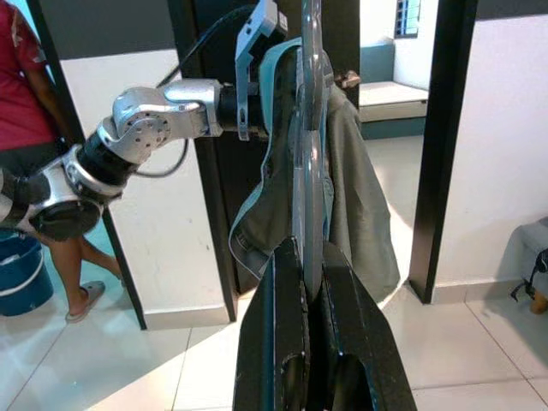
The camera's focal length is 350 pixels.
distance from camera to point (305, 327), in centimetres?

In camera coordinates, point (305, 327) has a depth of 6.7 centimetres.

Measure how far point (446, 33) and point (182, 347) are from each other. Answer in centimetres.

distance from point (446, 33) to point (182, 347) is roughly 127.3 centimetres

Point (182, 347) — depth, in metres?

From the lens, point (182, 347) is about 1.206 metres away.

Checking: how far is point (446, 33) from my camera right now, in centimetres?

In camera coordinates, point (446, 33) has a depth of 94.4 centimetres.

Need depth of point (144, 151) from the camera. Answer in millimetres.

Point (144, 151) appears at a camera distance of 361 millimetres.

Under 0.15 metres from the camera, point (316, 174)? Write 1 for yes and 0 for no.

1

